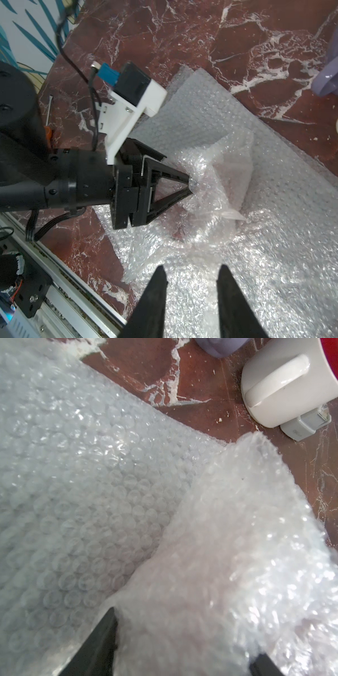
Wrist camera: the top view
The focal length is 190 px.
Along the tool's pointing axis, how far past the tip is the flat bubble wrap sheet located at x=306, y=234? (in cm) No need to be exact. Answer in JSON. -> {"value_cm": 12}
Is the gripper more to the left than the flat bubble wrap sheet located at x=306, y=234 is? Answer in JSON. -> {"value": true}
